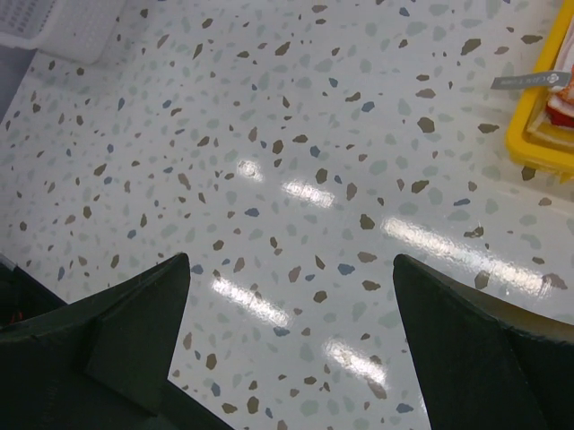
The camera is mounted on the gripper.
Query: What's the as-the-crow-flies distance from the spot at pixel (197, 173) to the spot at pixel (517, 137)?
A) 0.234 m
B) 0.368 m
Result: B)
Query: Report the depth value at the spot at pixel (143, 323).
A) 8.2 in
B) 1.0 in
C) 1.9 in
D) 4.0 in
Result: D)
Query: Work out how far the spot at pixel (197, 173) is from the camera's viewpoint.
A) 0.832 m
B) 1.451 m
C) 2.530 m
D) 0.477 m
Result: D)
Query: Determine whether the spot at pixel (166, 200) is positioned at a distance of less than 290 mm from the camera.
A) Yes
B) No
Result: B)
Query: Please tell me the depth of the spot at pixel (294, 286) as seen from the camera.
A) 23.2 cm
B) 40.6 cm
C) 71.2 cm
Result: B)
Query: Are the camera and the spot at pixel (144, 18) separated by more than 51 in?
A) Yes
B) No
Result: B)
